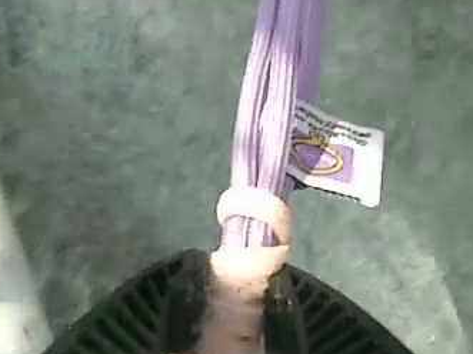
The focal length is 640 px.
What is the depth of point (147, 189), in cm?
25.7
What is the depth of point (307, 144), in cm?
13.7
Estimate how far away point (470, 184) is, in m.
0.260
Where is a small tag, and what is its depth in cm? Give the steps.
Pixel: (336, 153)
Opposite edges: (324, 190), (347, 122)
Size in the image = sqrt((347 - 324)**2 + (190 - 122)**2) = 72 px
Physical size ~ 1.6 cm
Distance = focal length * physical size / size in the image = 640 * 1.6 / 72 = 14.2 cm
